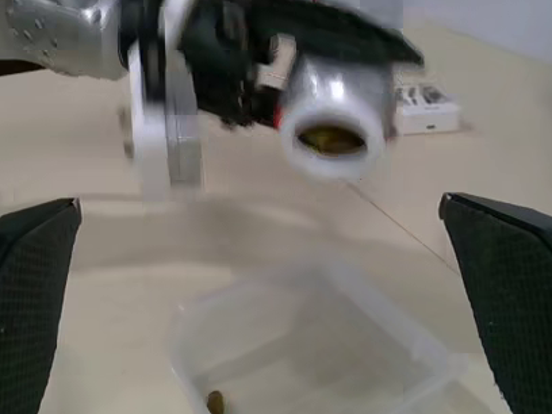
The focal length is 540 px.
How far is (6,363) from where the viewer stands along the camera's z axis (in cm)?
6.6

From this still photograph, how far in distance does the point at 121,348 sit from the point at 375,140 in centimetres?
19.5

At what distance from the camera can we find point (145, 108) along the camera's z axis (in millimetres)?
213

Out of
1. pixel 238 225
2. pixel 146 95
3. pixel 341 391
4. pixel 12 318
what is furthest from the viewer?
pixel 238 225

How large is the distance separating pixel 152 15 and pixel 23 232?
0.18 metres

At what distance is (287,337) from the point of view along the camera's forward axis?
0.32 metres

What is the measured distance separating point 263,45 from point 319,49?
3.4 centimetres

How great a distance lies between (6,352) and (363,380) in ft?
0.85

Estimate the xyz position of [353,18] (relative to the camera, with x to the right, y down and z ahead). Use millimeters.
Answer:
(35, -87, 244)

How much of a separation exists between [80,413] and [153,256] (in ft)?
0.43

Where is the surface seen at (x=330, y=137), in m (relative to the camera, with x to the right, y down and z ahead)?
(0.023, -0.031, 0.234)

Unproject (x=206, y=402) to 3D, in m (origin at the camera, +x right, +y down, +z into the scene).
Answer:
(-0.037, 0.102, 0.282)

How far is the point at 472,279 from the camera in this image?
0.10 meters

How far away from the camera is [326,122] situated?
0.22 m

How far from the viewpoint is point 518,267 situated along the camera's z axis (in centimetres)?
8.3

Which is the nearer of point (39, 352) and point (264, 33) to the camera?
point (39, 352)

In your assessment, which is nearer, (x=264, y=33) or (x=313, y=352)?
(x=264, y=33)

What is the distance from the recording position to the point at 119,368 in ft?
0.99

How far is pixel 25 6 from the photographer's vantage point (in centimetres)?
24.2

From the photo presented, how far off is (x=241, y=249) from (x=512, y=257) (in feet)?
1.04

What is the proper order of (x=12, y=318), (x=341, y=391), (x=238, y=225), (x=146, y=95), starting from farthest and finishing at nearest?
(x=238, y=225)
(x=341, y=391)
(x=146, y=95)
(x=12, y=318)

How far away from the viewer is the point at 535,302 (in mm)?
79
